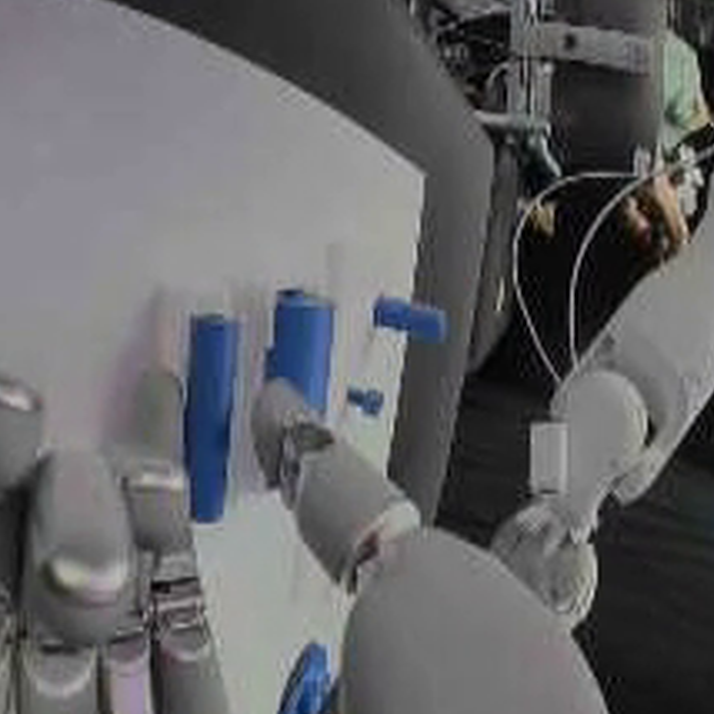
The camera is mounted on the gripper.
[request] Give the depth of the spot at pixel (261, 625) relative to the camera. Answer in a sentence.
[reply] The spot at pixel (261, 625) appears at a camera distance of 8.8 inches.
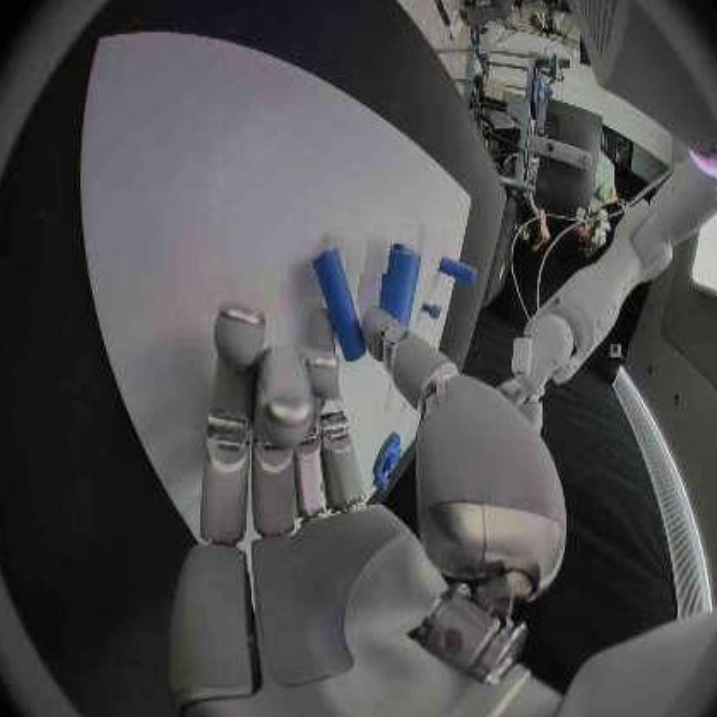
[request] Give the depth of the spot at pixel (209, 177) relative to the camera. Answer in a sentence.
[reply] The spot at pixel (209, 177) appears at a camera distance of 2.7 inches.
